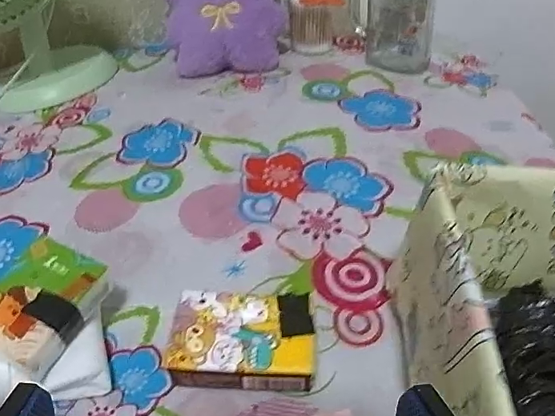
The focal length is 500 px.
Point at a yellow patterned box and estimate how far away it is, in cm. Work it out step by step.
Position in the image: (229, 340)
Endpoints: (170, 339), (315, 343)
Size in pixels = sqrt((315 - 170)^2 + (343 - 339)^2) = 145 px
Real size: about 7.3 cm
Distance = focal length * real size / size in pixels = 500 * 7.3 / 145 = 25.2 cm
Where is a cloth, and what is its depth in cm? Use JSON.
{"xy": [287, 177], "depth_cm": 38.4}
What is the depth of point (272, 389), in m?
0.249
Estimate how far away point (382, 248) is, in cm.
31.7
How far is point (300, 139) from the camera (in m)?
0.428
